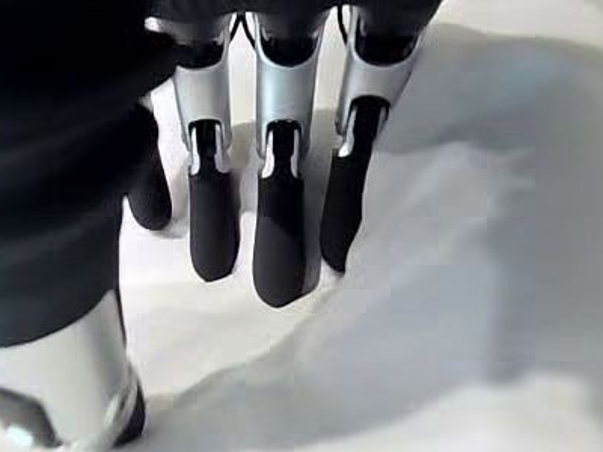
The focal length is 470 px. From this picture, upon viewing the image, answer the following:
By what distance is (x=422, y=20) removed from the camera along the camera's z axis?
0.113m

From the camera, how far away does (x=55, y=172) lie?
2.27 inches

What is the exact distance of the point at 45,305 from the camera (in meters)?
0.070

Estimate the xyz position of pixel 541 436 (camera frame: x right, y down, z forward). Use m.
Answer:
(0.050, 0.045, 0.113)

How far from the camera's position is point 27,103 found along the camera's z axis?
4.8 centimetres

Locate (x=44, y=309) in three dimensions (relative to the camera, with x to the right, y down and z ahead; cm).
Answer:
(-4.1, 1.3, 7.1)

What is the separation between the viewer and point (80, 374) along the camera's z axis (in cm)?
8.4

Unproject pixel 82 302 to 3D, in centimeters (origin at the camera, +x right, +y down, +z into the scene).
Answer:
(-3.6, 1.3, 7.4)

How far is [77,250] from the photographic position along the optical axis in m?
0.068

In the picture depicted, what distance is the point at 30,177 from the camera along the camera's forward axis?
0.056 meters

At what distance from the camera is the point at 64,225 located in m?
0.061

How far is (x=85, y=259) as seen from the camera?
70 millimetres
